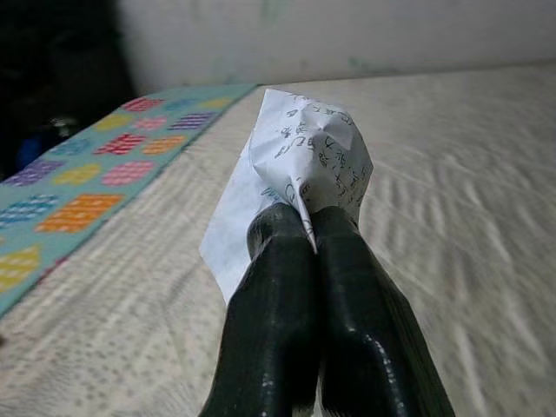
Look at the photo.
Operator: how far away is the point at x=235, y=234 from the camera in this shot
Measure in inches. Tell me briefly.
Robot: The distance from the camera to the point at x=235, y=234 is 5.2 in.
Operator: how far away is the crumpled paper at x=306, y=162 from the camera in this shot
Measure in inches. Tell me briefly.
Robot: The distance from the camera to the crumpled paper at x=306, y=162 is 4.0 in.
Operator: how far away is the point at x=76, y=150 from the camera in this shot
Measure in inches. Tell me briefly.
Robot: The distance from the camera to the point at x=76, y=150 is 40.7 in.
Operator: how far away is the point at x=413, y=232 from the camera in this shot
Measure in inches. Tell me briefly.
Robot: The distance from the camera to the point at x=413, y=232 is 20.3 in.
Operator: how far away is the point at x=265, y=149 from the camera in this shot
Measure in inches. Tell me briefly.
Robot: The distance from the camera to the point at x=265, y=149 is 4.6 in.
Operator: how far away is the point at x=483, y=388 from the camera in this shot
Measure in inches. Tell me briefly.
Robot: The distance from the camera to the point at x=483, y=388 is 12.6 in.
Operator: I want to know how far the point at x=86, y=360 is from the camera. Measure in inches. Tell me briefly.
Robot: The point at x=86, y=360 appears at a camera distance of 16.3 in.
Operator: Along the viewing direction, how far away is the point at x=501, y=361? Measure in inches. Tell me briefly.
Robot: The distance from the camera to the point at x=501, y=361 is 13.4 in.
